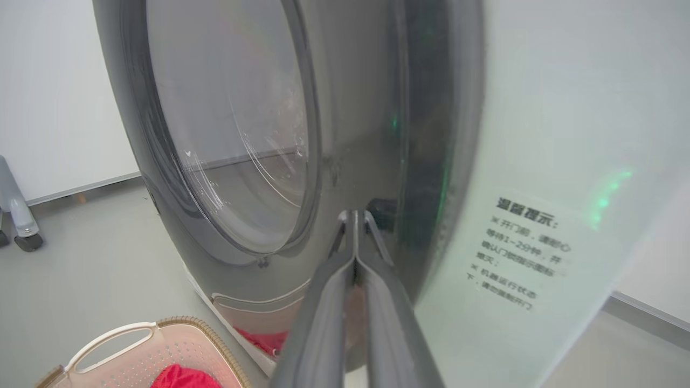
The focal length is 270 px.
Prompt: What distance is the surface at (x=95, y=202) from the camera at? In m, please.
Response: about 1.046 meters

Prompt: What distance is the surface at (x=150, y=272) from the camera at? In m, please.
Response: about 0.716 meters

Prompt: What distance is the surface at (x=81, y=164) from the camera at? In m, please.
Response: about 0.853 meters

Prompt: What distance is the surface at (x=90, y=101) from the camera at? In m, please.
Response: about 0.819 meters

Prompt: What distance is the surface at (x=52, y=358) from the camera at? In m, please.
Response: about 0.479 meters

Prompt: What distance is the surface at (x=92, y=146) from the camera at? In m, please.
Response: about 0.860 meters

